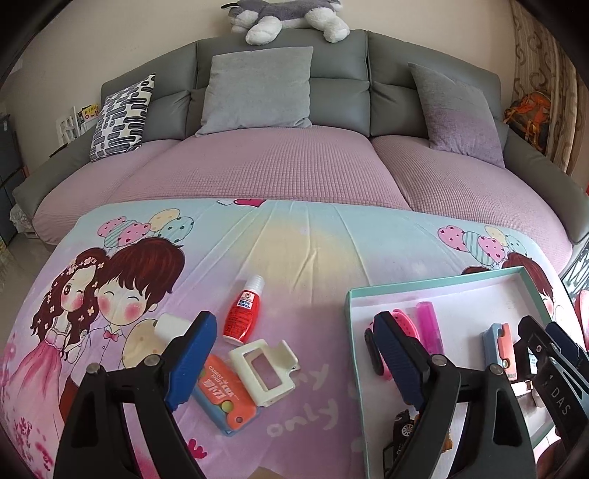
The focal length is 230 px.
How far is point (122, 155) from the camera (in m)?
0.684
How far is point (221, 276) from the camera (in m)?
0.248
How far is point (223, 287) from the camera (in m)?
0.238
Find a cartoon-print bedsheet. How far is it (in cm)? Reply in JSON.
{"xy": [131, 263], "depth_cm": 25.6}
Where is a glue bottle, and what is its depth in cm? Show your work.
Pixel: (242, 316)
Edge pixels: (232, 305), (258, 314)
Span in pixels = √((258 - 232)² + (314 - 305)²) = 28 px
Real span ≈ 2.6 cm
Distance from the camera = focal length · real span / span in pixels = 230 · 2.6 / 28 = 21.4 cm
